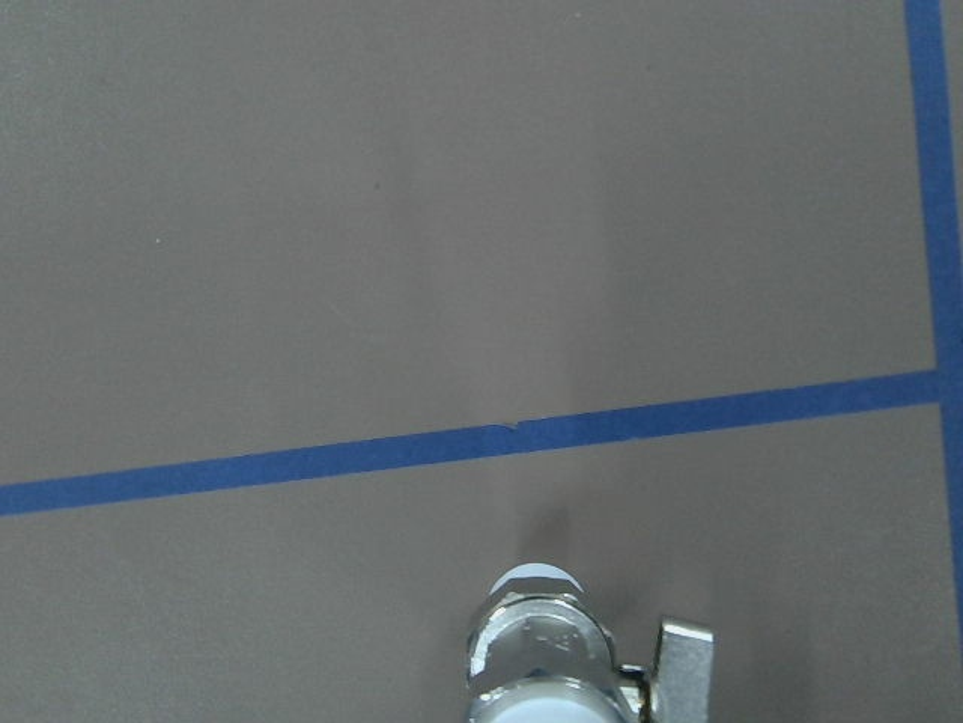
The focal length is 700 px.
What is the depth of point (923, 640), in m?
0.22
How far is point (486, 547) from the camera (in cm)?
22.5
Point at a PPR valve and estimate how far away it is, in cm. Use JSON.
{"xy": [543, 666], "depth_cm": 15.4}
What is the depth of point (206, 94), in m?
0.22
